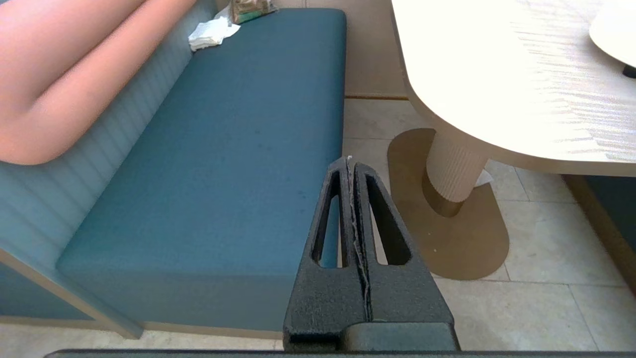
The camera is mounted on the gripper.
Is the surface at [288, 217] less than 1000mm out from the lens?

yes

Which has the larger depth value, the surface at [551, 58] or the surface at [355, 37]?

the surface at [355, 37]

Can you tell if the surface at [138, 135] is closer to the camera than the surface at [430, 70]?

no

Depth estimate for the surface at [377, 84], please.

~1686mm

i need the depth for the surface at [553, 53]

~483mm

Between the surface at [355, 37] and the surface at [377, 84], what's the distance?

~281mm

